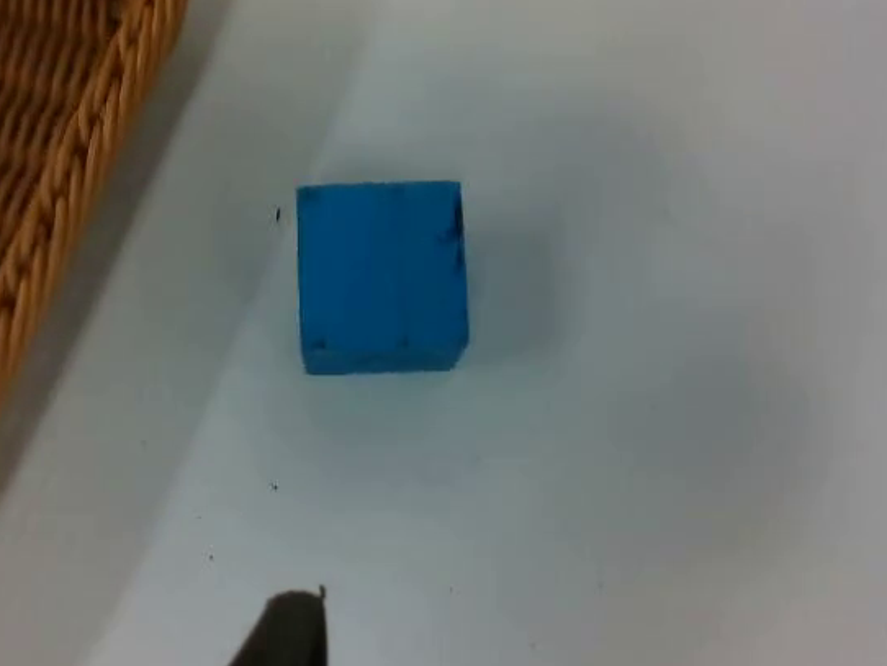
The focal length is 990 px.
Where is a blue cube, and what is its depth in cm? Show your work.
Pixel: (380, 246)
Endpoints: (378, 183), (385, 369)
Size in pixels = sqrt((385 - 378)**2 + (369 - 183)**2) = 186 px
Physical size ~ 5.7 cm
Distance from the camera = focal length * physical size / size in pixels = 990 * 5.7 / 186 = 30.3 cm
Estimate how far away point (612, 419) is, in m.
0.332
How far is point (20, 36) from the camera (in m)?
0.339
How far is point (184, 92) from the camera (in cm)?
34.9
